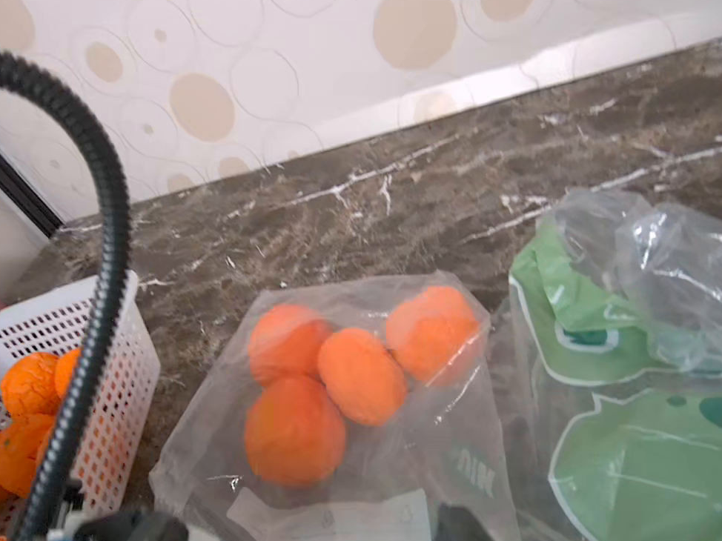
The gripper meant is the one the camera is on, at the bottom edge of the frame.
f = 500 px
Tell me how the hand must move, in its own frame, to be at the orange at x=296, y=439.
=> 1.0 centimeters to the left, 18.1 centimeters down, 20.0 centimeters forward.
